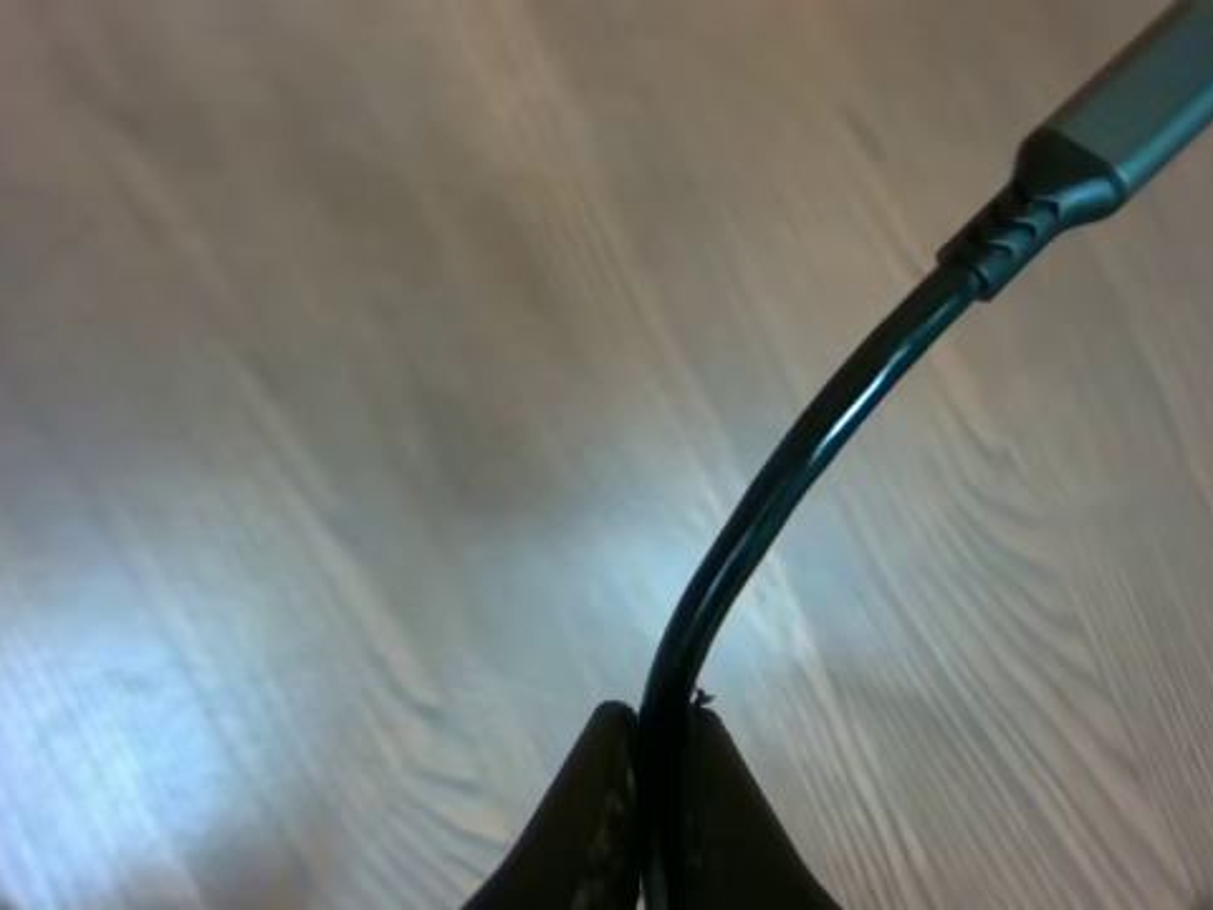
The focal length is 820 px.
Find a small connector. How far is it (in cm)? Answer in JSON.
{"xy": [1201, 54], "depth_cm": 9.4}
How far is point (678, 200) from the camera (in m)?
0.363
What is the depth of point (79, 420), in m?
0.327
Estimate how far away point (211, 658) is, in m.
0.339
